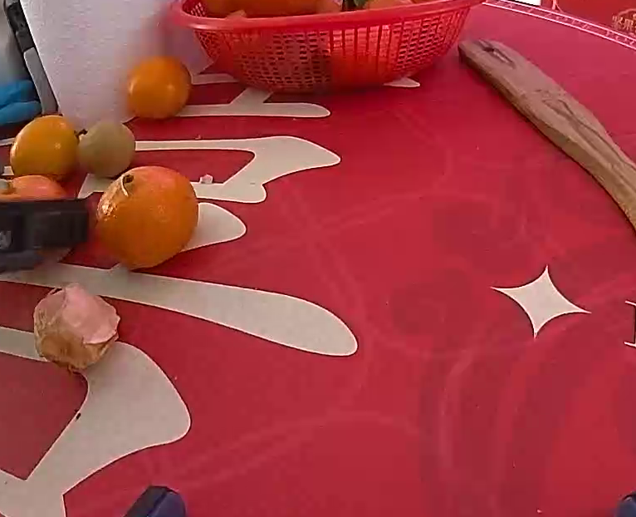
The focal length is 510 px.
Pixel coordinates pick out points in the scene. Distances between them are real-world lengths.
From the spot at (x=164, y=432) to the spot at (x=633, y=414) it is 128 mm.
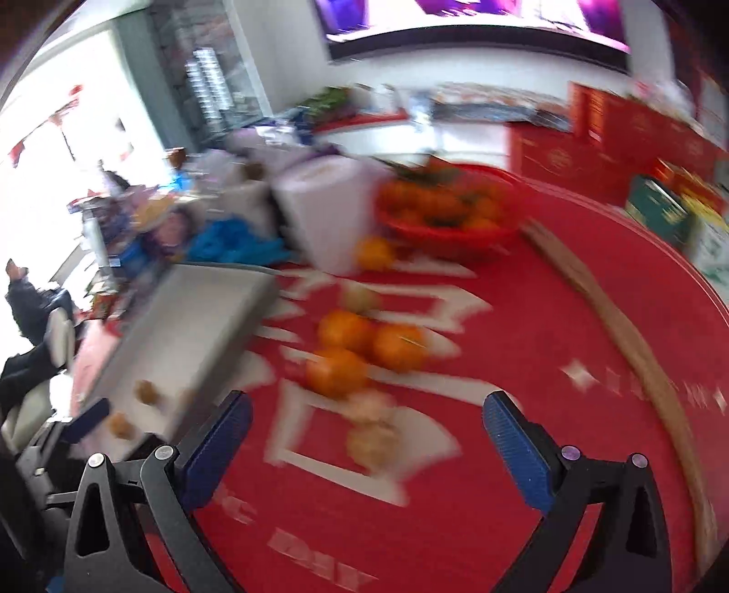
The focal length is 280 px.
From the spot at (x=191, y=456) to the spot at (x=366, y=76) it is 2036 mm.
